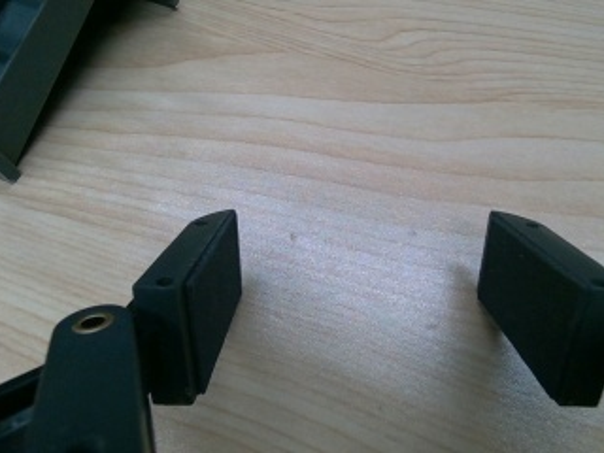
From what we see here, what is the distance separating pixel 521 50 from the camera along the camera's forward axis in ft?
0.478

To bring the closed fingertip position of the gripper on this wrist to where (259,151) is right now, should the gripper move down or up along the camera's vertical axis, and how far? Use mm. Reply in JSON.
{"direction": "up", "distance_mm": 30}

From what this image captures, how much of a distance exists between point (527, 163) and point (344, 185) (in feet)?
0.188

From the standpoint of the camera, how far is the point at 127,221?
0.120 metres

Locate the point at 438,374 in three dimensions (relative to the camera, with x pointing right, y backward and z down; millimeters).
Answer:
(33, -96, 35)

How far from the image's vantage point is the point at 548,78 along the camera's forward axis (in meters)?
0.138

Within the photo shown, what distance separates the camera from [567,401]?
0.217 feet

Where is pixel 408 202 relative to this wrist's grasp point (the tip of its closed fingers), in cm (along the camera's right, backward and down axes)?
(1.5, -0.7, -1.3)

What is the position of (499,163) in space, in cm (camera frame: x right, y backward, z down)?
(6.1, -12.3, -2.0)

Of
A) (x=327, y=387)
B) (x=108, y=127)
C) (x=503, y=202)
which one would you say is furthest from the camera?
(x=108, y=127)

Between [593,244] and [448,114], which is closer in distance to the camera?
[593,244]

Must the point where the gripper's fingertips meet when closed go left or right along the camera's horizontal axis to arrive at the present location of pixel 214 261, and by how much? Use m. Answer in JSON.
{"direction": "left", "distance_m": 0.032}

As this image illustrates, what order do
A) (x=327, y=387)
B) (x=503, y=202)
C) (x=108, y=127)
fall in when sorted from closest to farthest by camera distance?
1. (x=327, y=387)
2. (x=503, y=202)
3. (x=108, y=127)

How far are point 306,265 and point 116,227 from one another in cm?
5.6

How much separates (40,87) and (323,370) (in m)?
0.118

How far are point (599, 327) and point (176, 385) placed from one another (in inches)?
2.69

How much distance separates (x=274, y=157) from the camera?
0.129 meters

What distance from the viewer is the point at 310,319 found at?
0.104m

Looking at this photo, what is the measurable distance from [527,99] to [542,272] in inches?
3.55

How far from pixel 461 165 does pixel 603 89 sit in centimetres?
6.3

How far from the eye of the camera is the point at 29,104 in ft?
0.409

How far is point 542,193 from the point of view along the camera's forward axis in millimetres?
117

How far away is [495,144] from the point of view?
12.7 cm

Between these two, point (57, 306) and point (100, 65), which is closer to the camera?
point (57, 306)

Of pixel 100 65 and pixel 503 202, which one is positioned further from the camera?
pixel 100 65

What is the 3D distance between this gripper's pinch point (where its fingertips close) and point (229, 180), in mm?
45

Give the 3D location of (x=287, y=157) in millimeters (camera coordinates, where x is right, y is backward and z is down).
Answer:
(-4, -128, -21)
